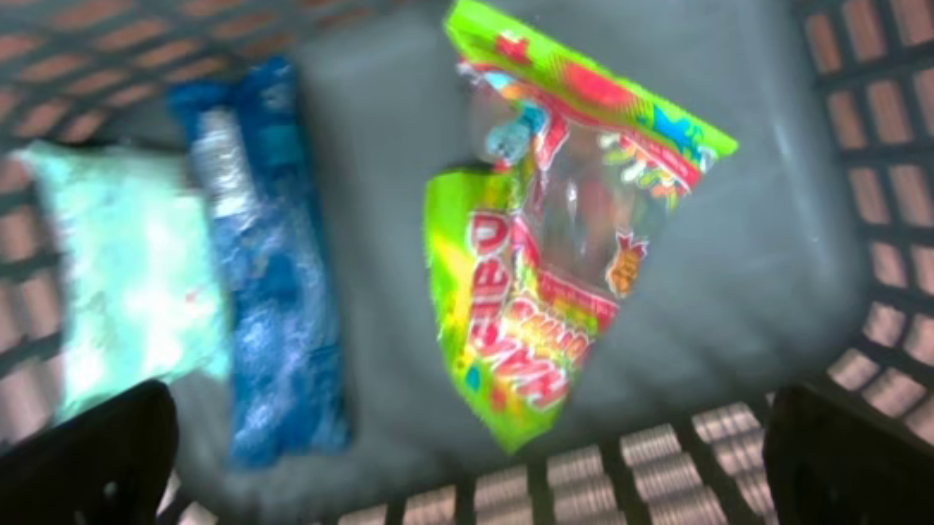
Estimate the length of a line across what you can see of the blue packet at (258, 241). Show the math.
True size ≈ 17.8 cm
Edge pixels: (232, 85), (295, 452)
Apparent size = √((295 − 232)² + (452 − 85)²) = 372 px
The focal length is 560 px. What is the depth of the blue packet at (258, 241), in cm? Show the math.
Distance = focal length × true size ÷ apparent size = 560 × 17.8 ÷ 372 = 26.8 cm
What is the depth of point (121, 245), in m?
0.24
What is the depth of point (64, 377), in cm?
24.4
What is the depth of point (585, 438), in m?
0.28
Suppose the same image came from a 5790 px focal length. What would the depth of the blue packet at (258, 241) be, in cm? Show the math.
Distance = focal length × true size ÷ apparent size = 5790 × 17.8 ÷ 372 = 277.0 cm
